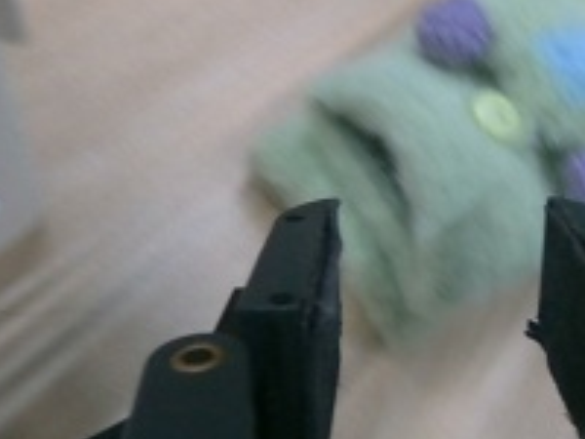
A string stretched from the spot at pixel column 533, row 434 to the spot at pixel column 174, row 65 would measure 0.13 m.
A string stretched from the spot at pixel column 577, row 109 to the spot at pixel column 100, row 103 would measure 0.11 m.
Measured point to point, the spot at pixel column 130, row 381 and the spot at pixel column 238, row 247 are 0.04 m apart.
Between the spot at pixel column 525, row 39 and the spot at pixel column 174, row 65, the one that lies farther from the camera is the spot at pixel column 174, row 65.
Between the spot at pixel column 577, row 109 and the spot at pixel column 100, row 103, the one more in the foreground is the spot at pixel column 577, row 109.
